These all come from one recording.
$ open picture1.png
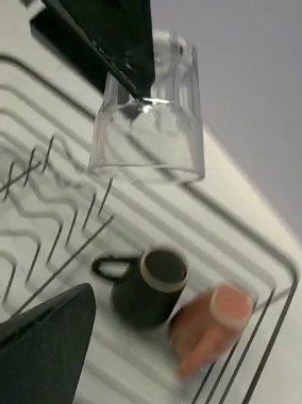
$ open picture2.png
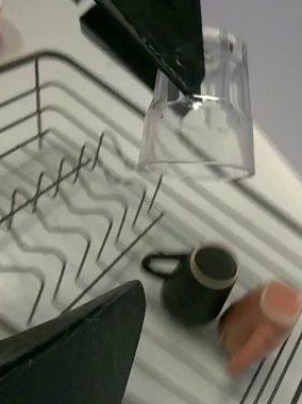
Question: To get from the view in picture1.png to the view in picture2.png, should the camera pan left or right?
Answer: Left.

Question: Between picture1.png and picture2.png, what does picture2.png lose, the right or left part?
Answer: Right.

